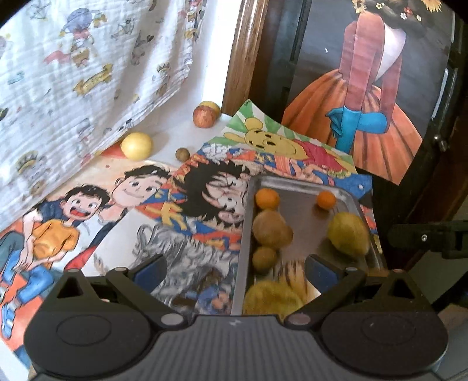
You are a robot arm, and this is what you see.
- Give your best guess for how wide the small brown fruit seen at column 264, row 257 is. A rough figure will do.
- 30 mm
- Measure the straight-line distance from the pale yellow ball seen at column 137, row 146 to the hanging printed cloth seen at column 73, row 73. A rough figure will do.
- 183 mm
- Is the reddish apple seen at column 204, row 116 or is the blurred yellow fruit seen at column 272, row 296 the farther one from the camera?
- The reddish apple
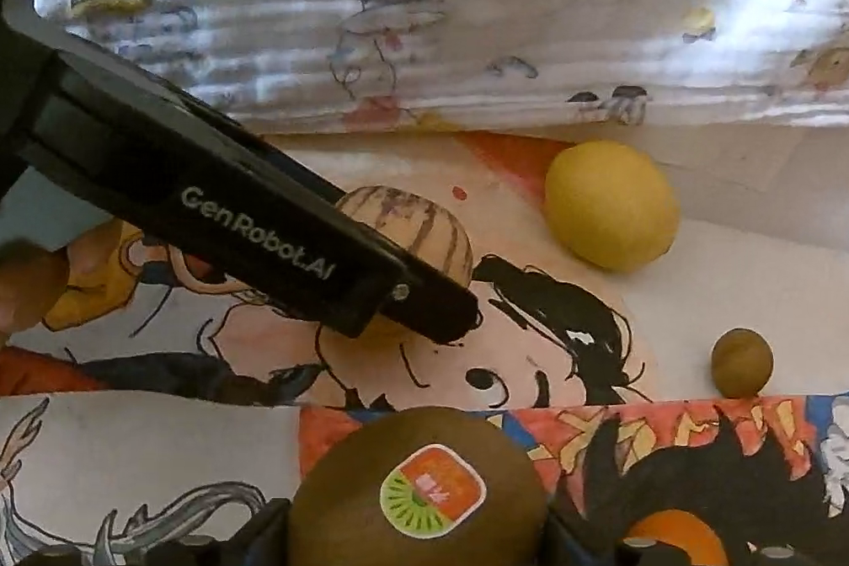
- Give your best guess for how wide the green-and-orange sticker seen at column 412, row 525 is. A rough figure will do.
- 19 mm
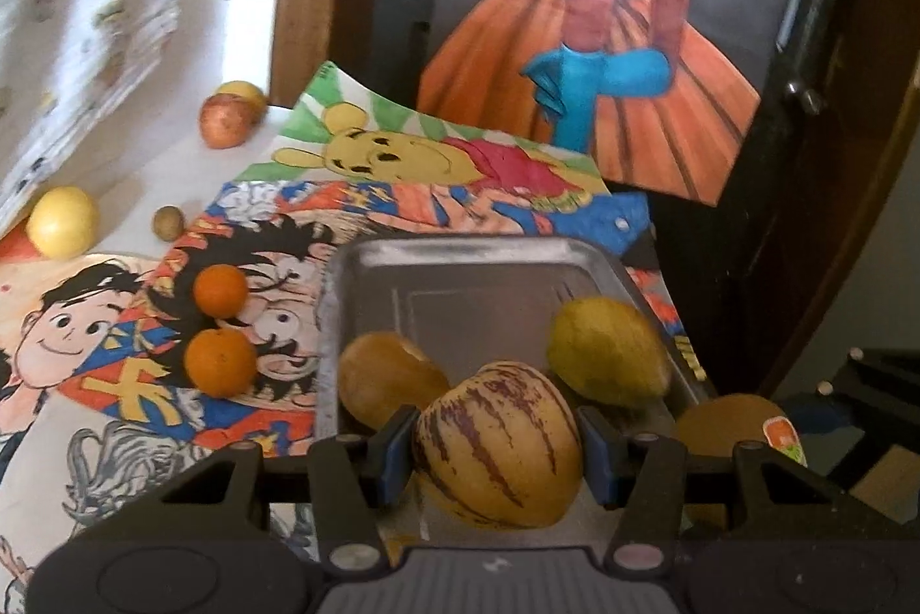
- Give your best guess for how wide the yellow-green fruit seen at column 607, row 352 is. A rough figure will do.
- 63 mm
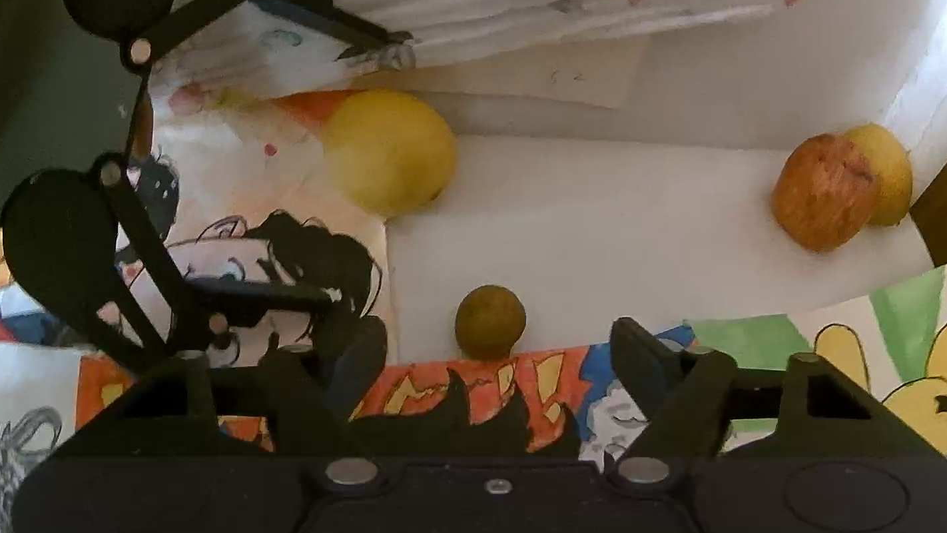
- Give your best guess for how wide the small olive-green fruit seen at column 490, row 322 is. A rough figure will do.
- 27 mm
